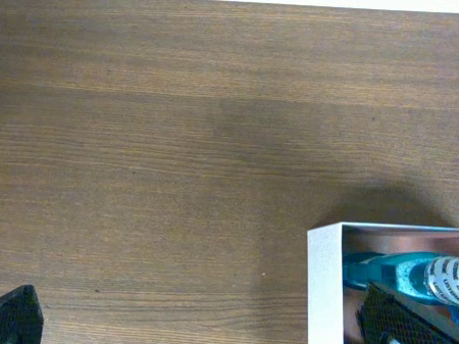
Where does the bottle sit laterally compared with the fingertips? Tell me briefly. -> 163 millimeters to the right.
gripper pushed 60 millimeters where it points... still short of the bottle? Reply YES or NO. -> YES
